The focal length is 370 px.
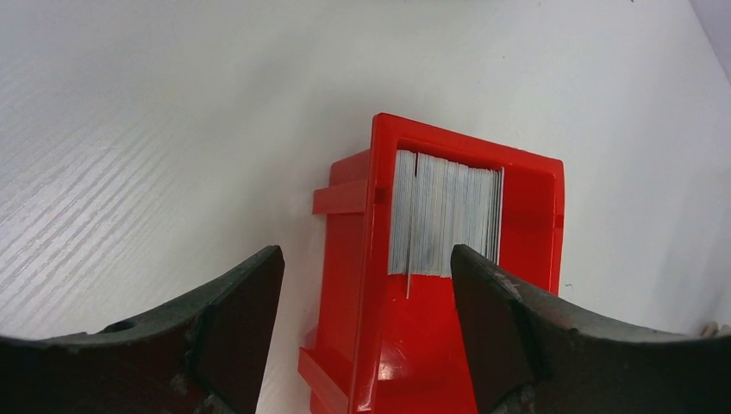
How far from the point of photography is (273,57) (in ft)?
0.698

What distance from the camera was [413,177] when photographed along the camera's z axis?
0.164 m

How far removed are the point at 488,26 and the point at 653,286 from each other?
317 millimetres

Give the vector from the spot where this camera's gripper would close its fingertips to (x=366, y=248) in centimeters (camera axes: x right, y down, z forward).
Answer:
(0.0, -0.2, 0.2)

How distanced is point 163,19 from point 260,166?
3.44 inches

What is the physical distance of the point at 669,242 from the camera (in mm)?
401

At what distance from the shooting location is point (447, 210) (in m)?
0.172

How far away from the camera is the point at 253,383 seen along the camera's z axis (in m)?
0.111

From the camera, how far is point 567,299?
32.1cm

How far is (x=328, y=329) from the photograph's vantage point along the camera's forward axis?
204mm

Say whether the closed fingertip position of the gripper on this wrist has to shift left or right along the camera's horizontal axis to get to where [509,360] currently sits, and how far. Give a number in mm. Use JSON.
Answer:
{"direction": "right", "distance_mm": 35}

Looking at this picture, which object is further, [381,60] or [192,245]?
[381,60]

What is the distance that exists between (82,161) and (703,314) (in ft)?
1.971

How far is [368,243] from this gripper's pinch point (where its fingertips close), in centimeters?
0.5

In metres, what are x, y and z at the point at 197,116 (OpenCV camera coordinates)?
(-0.091, -0.048, 0.194)

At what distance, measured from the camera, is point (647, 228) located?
0.383 m

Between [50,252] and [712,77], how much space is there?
66.5cm

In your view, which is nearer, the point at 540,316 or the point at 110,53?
the point at 540,316

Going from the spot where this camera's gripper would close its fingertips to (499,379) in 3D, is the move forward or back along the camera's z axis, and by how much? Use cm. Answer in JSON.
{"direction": "back", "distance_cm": 5.4}

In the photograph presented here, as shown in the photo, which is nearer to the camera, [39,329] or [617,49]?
[39,329]

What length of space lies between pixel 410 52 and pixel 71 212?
0.216 metres

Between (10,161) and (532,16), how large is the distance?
36.0 cm

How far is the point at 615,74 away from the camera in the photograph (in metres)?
0.366

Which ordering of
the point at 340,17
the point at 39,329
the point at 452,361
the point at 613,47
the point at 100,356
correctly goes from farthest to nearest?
the point at 613,47 → the point at 452,361 → the point at 340,17 → the point at 39,329 → the point at 100,356

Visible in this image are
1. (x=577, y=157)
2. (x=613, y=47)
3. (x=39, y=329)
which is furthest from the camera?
(x=613, y=47)

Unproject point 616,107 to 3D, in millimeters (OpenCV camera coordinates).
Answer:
(243, -100, 365)

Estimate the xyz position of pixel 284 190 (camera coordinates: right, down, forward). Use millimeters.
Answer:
(-50, -10, 213)
